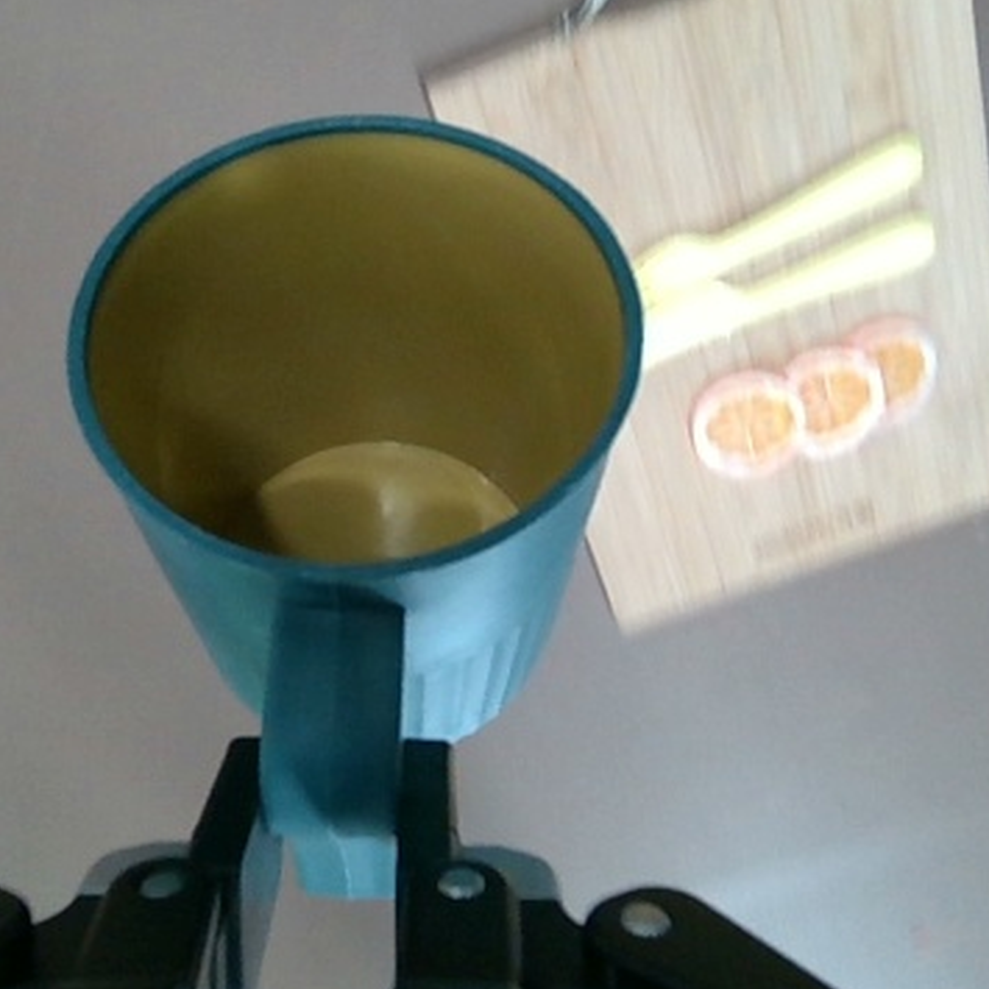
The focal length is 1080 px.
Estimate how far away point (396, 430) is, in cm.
23.6
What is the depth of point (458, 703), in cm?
17.4
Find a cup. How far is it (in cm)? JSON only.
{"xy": [352, 455], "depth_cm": 24.0}
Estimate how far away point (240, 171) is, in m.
0.17
